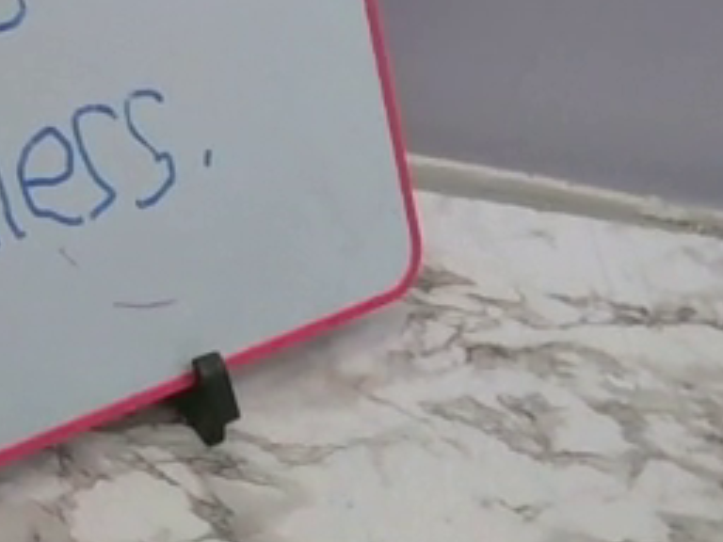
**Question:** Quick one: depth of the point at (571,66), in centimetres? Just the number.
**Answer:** 72.5

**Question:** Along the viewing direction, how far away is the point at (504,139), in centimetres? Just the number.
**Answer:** 75.5

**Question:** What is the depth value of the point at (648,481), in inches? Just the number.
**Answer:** 23.6

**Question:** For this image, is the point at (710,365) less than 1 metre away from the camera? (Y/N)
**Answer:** Y

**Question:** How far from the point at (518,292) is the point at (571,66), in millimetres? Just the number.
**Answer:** 135

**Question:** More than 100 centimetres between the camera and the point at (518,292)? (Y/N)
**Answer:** N

